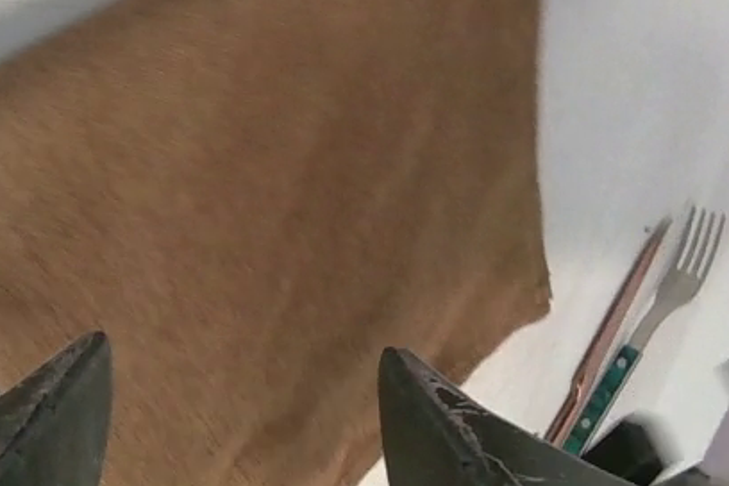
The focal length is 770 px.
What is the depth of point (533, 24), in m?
0.299
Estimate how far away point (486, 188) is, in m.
0.325
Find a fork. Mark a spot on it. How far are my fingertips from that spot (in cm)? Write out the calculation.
Where the fingertips would meet: at (244, 363), depth ≈ 14.9 cm
Fork: at (681, 281), depth ≈ 50.1 cm
Forward = object depth − fingertip depth = 50.1 − 14.9 = 35.2 cm
Right of the fingertips ≈ 28.3 cm
Down from the fingertips ≈ -1.1 cm
Distance = √(forward² + right² + down²) = √(35.2² + 28.3² + (-1.1)²) = 45.2 cm
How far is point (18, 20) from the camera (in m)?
0.182
